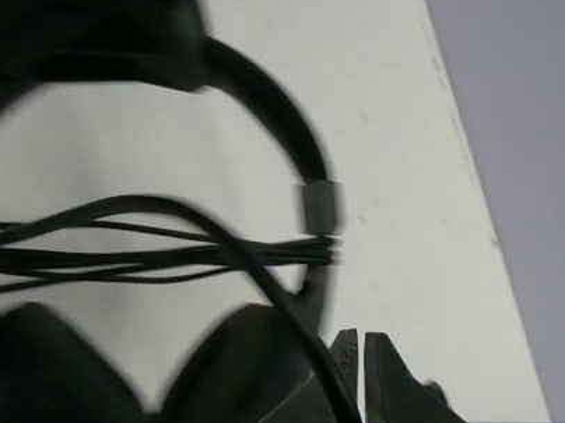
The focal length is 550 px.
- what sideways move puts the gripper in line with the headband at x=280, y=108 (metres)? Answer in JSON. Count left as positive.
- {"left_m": 0.032}
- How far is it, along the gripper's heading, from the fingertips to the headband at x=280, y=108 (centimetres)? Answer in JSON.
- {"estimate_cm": 11.6}
